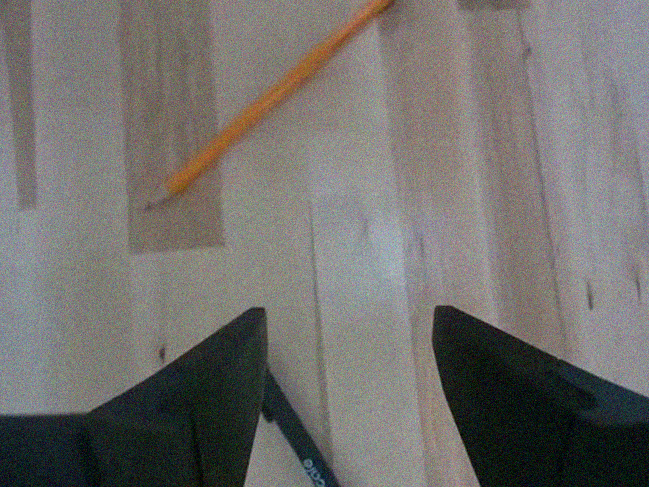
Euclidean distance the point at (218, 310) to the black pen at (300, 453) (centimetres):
7.6
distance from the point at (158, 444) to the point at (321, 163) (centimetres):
18.4
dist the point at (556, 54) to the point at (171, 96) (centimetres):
20.3
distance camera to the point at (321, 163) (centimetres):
22.0
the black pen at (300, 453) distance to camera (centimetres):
19.9
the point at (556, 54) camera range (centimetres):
23.6
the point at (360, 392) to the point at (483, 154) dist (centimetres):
13.5
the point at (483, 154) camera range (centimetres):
22.8
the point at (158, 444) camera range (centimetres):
4.8
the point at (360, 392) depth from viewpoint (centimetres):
21.0
